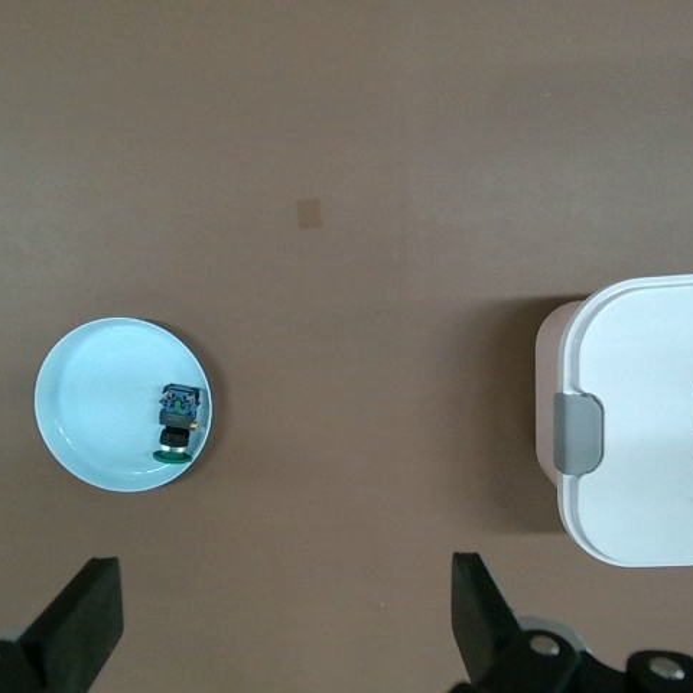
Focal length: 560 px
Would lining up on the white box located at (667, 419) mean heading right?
Yes
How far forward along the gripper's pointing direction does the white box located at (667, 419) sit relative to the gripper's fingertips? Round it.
Looks like 27 centimeters.
